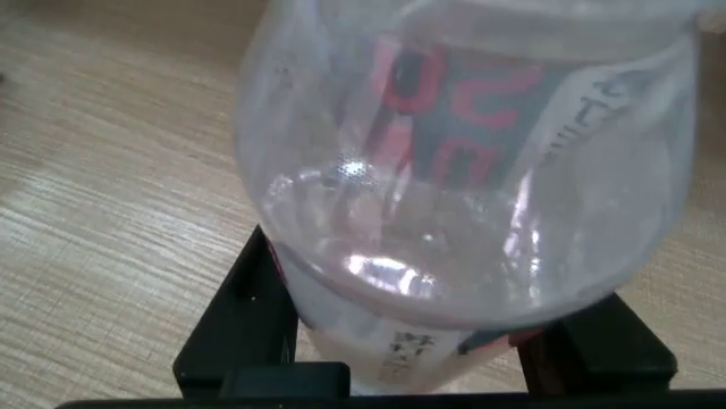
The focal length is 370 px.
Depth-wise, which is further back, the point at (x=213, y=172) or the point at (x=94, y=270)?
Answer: the point at (x=213, y=172)
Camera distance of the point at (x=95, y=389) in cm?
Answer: 16.9 centimeters
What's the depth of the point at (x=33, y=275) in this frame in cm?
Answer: 19.1 centimeters
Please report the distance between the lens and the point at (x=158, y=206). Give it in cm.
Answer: 21.5 centimeters
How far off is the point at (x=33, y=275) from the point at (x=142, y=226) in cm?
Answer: 5.6 centimeters
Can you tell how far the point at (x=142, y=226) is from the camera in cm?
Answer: 20.9 centimeters
